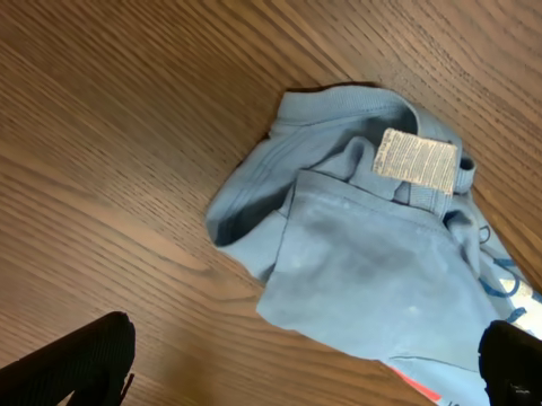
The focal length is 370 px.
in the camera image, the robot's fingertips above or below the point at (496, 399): above
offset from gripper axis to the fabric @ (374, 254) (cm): right 3.9 and down 5.2
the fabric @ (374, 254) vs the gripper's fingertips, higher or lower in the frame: higher
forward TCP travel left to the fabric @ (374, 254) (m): 0.114
